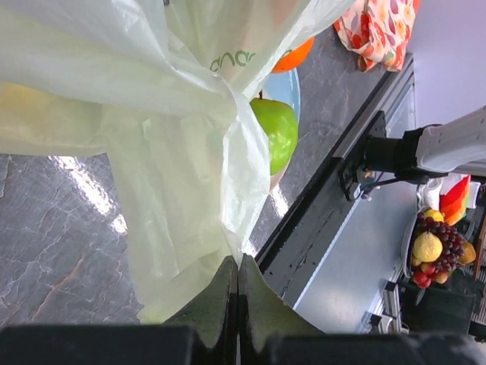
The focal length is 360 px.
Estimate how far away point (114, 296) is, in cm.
31.2
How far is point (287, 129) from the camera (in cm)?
31.7
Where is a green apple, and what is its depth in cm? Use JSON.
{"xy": [276, 117], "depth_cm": 31.0}
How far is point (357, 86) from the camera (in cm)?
60.9
